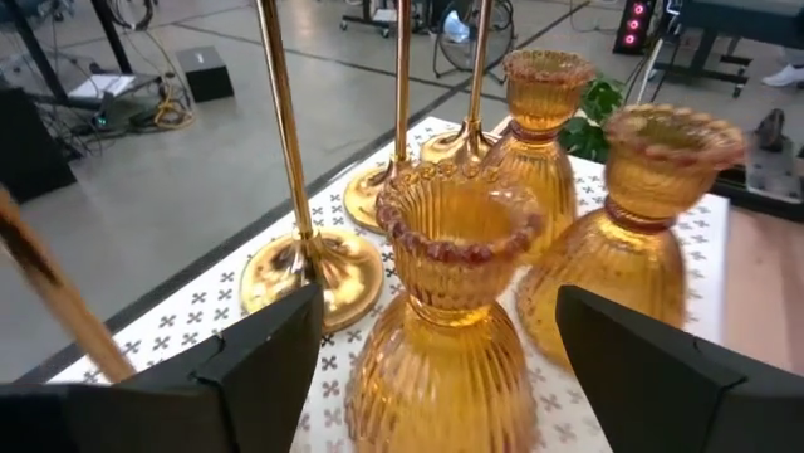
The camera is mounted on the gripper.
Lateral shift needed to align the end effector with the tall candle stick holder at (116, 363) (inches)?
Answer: left by 3.2 in
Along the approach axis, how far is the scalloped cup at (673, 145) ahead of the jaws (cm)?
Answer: 3.1 cm
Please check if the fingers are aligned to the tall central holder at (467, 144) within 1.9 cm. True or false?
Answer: false
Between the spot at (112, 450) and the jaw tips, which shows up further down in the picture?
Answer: the spot at (112, 450)
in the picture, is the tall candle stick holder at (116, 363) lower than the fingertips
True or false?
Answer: true
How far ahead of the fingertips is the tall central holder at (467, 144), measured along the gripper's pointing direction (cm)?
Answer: 17.4 cm
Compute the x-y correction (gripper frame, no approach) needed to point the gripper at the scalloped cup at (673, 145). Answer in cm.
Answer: right by 7.4 cm, then up by 3.7 cm
